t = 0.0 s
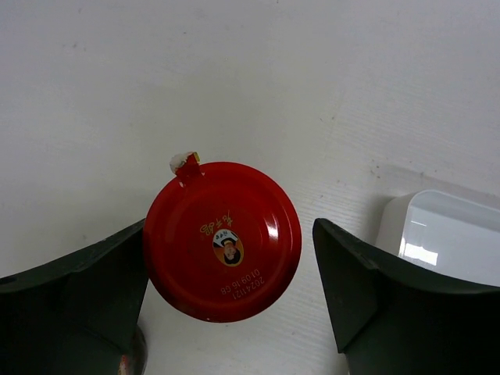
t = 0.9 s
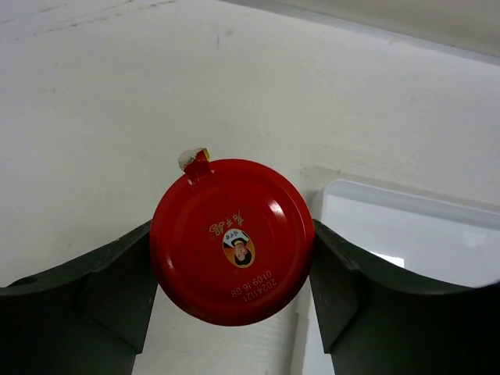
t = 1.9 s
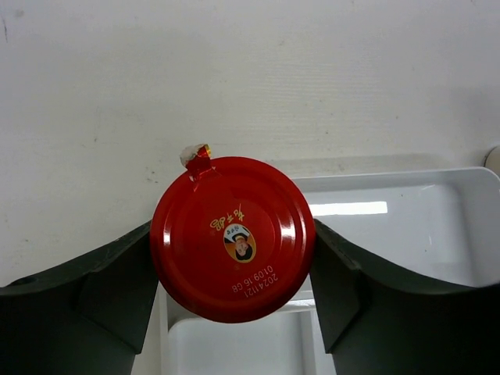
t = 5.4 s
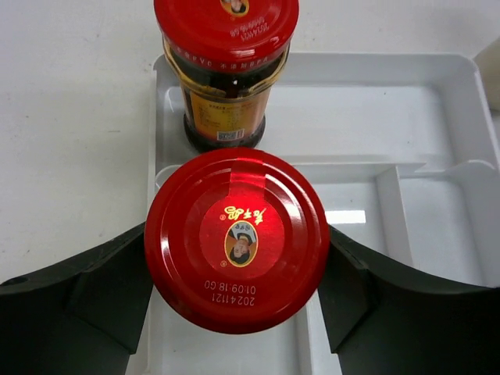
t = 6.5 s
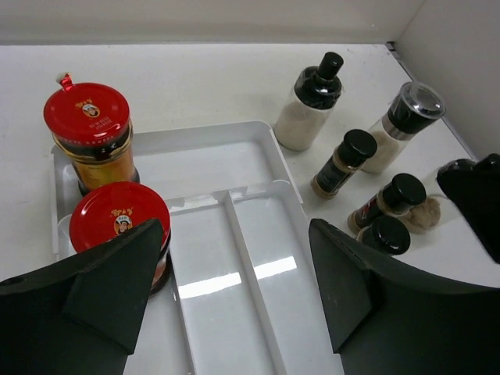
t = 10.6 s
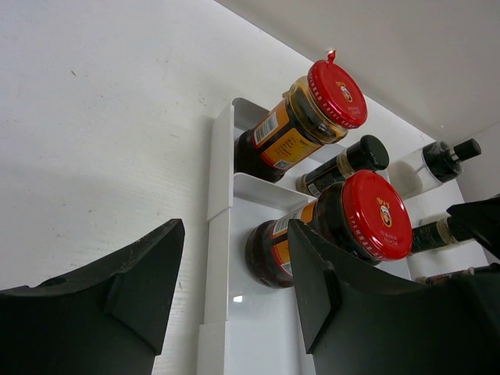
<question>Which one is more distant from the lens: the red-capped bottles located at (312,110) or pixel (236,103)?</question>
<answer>pixel (236,103)</answer>
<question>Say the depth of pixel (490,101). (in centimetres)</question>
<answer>67.5</answer>
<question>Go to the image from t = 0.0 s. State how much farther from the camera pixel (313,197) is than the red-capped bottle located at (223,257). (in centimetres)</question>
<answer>14.2</answer>
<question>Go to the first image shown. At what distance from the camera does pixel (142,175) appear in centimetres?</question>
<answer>26.5</answer>
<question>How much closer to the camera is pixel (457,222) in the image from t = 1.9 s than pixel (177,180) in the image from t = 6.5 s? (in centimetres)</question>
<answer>11.6</answer>
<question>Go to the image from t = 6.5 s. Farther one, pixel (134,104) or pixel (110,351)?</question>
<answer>pixel (134,104)</answer>
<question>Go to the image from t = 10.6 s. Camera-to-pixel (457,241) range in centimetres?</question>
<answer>40.0</answer>
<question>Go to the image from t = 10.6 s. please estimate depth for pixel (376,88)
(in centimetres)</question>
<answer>64.7</answer>
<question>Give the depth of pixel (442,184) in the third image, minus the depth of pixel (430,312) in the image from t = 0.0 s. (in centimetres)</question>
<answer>22.1</answer>
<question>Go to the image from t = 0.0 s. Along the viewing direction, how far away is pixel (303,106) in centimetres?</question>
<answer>27.5</answer>
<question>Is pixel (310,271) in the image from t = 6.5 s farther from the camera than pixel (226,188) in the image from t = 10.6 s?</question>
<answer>yes</answer>
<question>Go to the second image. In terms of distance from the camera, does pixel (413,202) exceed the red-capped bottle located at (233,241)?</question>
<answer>yes</answer>
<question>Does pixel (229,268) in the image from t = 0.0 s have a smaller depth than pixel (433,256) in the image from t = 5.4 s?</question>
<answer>yes</answer>
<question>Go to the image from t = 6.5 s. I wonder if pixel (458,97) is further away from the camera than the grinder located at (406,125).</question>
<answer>yes</answer>
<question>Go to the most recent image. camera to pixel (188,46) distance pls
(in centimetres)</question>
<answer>38.0</answer>
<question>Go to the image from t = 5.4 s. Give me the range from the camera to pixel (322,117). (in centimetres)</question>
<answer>27.6</answer>
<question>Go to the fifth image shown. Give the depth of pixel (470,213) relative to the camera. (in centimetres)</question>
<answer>21.4</answer>
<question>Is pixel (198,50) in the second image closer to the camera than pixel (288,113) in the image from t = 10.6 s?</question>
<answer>no</answer>
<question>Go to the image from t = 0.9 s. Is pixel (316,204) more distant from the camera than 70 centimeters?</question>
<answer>no</answer>
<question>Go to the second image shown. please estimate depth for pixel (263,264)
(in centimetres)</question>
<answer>11.6</answer>
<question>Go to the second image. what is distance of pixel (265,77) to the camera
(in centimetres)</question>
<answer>37.1</answer>
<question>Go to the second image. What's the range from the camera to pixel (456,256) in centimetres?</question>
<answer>33.4</answer>
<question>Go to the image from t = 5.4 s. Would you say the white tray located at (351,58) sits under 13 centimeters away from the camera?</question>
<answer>no</answer>
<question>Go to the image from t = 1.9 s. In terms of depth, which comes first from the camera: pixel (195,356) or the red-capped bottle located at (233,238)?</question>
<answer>red-capped bottle located at (233,238)</answer>
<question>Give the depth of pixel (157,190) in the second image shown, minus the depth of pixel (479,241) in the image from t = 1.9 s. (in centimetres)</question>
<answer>6.7</answer>
